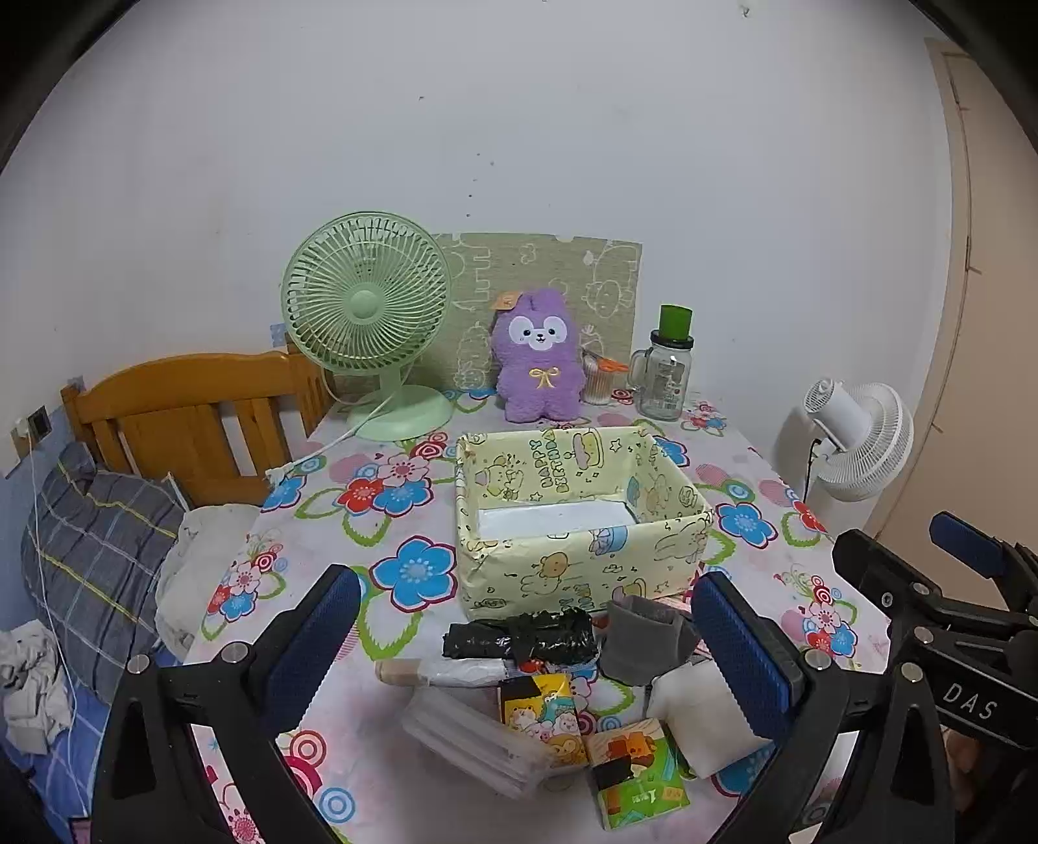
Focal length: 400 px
Want the green lid located at (x=675, y=321) closer to the image centre? Push it from which side, right or left?
right
To pan the camera from the green lid located at (x=675, y=321) toward the green desk fan located at (x=365, y=288), which way should it not turn, left or right?
right
If a tool sweeps the green desk fan located at (x=365, y=288) leftward in the camera image, does the green desk fan located at (x=365, y=288) get closer to the purple plush located at (x=535, y=338)?
no
